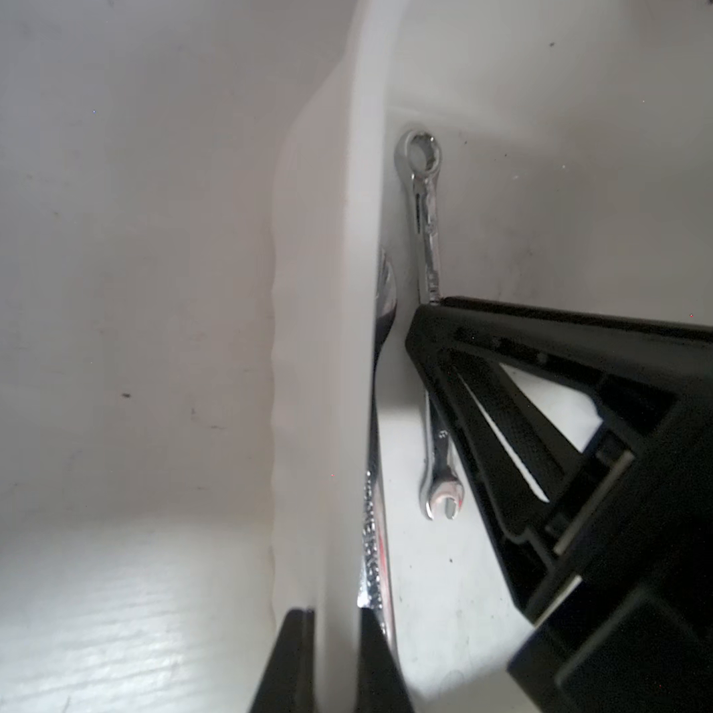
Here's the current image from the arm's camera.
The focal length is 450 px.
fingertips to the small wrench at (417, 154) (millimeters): right: 26, up: 81 and forward: 86
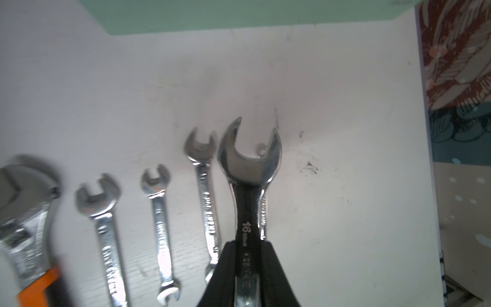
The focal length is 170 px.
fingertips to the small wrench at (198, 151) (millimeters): left: 46, up: 14 and forward: 87
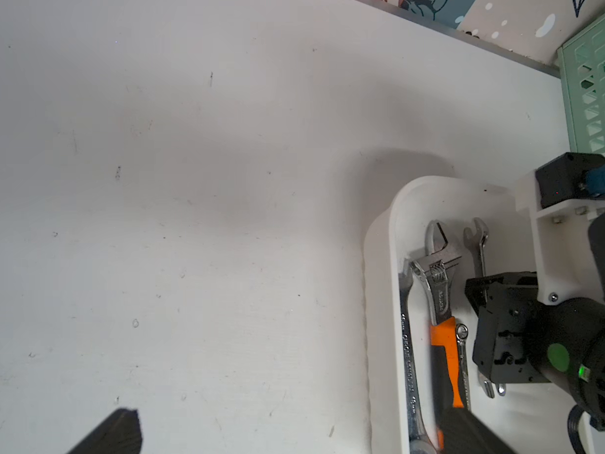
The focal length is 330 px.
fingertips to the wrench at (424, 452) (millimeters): right: 110, down: 190 and forward: 107
